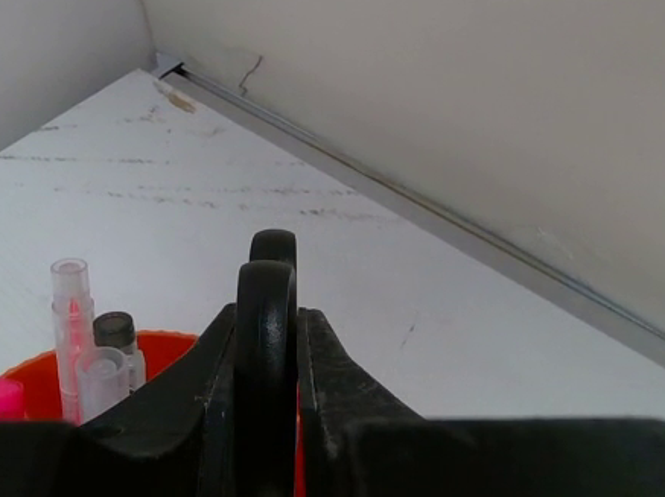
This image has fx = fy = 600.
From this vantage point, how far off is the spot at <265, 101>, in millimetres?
453 millimetres

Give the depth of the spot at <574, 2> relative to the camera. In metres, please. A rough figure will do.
0.26 metres

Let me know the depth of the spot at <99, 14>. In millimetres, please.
449 millimetres

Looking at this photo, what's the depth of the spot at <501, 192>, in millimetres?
357 millimetres

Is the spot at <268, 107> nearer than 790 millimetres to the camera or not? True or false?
true

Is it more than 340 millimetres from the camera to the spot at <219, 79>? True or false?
true

